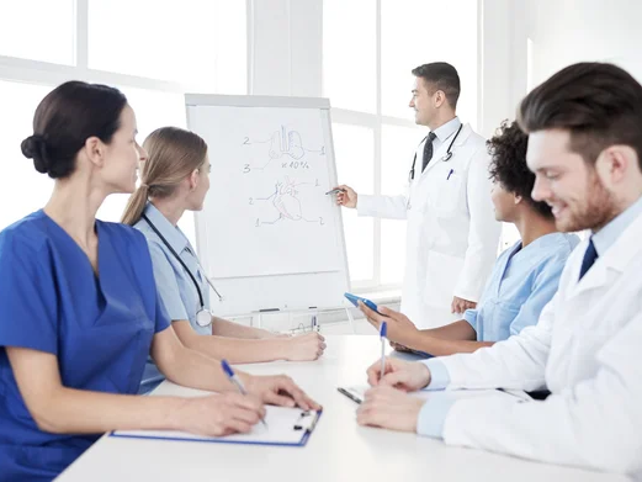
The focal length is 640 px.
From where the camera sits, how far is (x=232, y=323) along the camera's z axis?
2.09 metres

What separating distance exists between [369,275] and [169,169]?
2.53m

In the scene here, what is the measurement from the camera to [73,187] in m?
1.34

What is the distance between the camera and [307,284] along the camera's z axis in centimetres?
274

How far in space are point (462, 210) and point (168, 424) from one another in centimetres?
231

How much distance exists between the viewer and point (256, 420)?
107 cm

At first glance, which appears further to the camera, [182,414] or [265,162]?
[265,162]

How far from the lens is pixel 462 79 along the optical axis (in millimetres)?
5108

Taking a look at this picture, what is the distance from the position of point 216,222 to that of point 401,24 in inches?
103

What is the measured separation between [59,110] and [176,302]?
0.60 metres

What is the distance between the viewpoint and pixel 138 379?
1434 millimetres

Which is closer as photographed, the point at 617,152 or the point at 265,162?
the point at 617,152

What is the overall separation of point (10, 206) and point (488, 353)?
81.5 inches

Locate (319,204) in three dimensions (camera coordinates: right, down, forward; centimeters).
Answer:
(-1, -16, 281)

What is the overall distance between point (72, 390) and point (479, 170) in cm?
233

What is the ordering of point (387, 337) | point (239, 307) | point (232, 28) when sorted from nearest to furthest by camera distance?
point (387, 337)
point (239, 307)
point (232, 28)

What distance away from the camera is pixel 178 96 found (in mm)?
3167

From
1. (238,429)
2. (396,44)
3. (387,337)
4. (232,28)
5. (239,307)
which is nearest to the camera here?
(238,429)

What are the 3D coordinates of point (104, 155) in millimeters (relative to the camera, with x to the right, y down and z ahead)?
(-468, -184, 1362)

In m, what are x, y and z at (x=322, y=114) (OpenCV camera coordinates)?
(0.01, -0.58, 2.89)

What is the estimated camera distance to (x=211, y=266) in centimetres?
255

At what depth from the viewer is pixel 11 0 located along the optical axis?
259 cm

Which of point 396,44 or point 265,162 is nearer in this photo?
point 265,162
